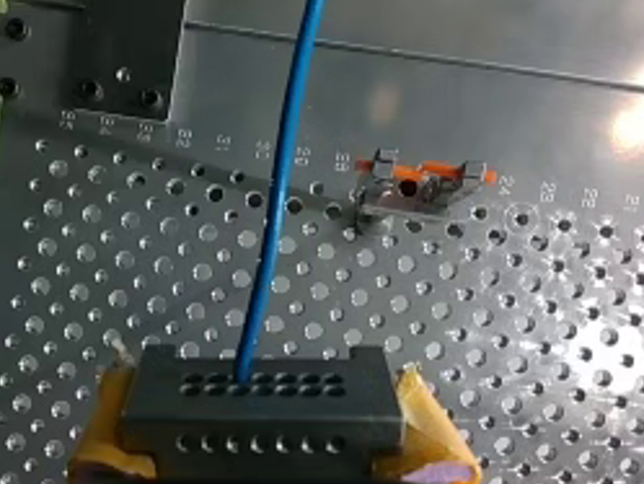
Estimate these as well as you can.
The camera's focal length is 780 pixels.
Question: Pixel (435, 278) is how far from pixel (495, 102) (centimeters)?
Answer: About 9.0 cm

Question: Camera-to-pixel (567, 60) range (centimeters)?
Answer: About 39.6 cm

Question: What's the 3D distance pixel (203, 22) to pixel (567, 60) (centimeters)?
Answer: About 17.9 cm

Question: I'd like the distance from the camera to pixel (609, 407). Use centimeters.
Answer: About 38.9 cm

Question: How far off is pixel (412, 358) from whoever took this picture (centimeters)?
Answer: About 38.7 cm

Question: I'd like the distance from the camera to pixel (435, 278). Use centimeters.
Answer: About 38.9 cm

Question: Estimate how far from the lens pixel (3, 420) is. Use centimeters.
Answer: About 38.1 cm

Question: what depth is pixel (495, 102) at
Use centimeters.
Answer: About 39.4 cm

